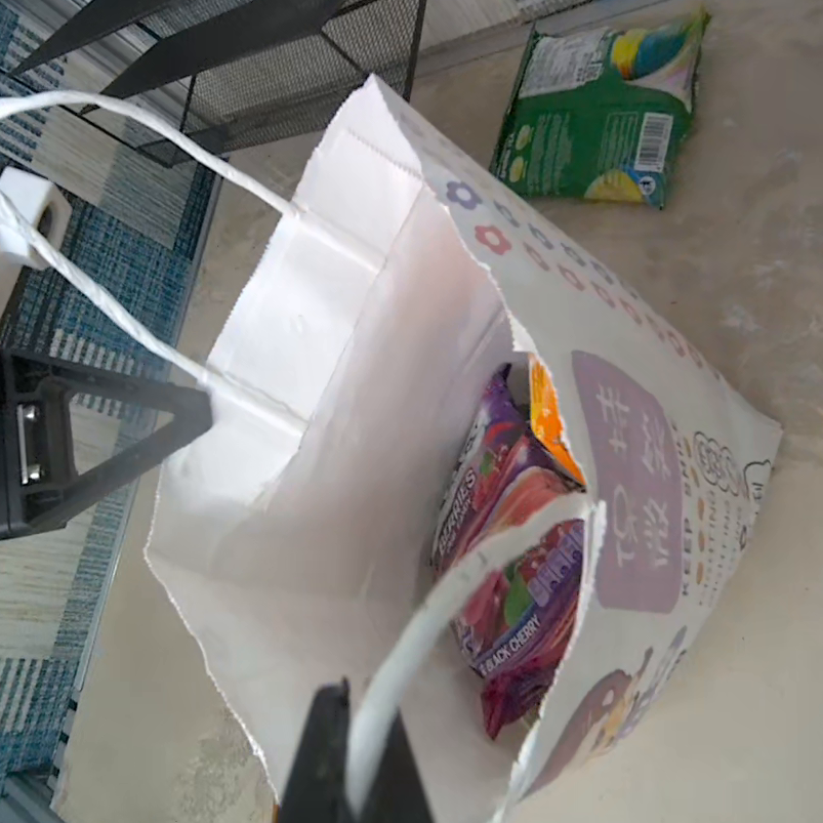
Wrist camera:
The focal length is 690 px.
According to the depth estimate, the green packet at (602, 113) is 0.487 m from the camera.
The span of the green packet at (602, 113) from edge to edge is 0.135 m.
